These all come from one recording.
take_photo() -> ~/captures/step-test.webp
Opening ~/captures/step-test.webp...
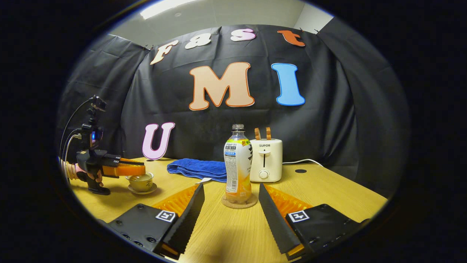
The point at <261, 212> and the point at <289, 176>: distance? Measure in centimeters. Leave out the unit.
27.5

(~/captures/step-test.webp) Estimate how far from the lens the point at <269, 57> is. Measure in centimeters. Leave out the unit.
58.0

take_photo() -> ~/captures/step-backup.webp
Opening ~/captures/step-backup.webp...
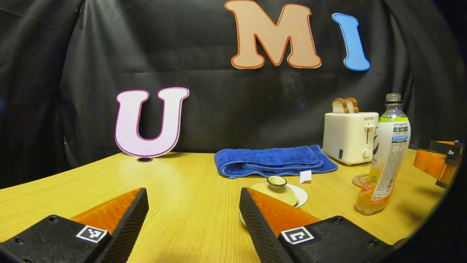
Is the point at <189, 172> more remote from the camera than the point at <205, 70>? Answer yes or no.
no

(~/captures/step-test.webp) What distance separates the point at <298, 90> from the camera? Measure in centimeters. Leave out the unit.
56.5

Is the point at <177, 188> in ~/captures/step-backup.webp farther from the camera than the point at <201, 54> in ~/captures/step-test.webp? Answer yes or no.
no

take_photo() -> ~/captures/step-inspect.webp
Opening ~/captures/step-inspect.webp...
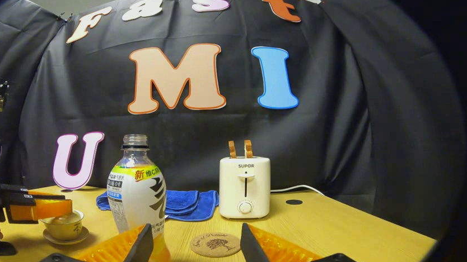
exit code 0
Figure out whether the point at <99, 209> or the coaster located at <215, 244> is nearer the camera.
coaster located at <215, 244>

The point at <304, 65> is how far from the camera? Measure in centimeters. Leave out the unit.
71.0

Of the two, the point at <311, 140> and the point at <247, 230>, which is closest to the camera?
point at <247, 230>

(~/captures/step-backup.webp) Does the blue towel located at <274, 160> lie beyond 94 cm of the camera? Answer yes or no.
no

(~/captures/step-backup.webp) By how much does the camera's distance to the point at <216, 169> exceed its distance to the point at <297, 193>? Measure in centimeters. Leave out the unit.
28.6

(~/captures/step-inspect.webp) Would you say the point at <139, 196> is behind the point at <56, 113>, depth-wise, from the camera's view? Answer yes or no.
no

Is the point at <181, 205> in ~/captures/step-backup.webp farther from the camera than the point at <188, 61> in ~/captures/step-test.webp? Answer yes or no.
no

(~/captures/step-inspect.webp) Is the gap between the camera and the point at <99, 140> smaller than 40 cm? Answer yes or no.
no

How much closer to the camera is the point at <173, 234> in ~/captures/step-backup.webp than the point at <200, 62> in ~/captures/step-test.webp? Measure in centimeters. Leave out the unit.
44.1

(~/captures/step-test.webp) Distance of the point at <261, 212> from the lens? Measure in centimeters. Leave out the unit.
20.1

